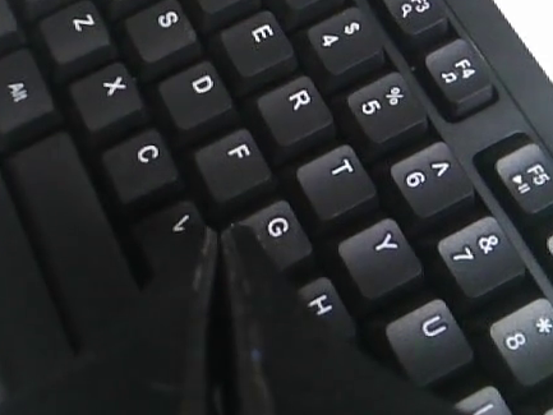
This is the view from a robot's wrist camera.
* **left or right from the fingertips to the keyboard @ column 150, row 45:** left
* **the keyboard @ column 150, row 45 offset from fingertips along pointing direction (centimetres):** 5
